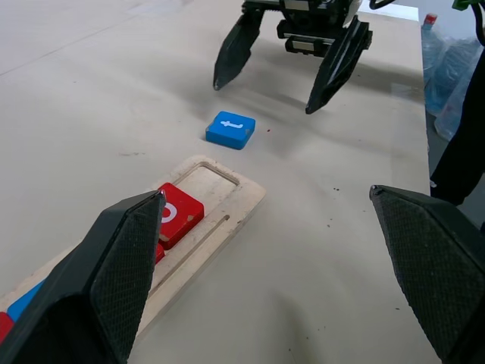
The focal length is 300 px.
Question: Is the blue block seen at (231, 129)'s width under 2 inches? (Y/N)
Answer: Y.

Question: Which is at less depth: the blue block seen at (231, 129) or the red letter block seen at (183, 214)?
Answer: The red letter block.

Question: dist the red letter block seen at (183, 214) to the blue block seen at (231, 129) in inches? Roughly is fine.
Answer: Approx. 3 inches.

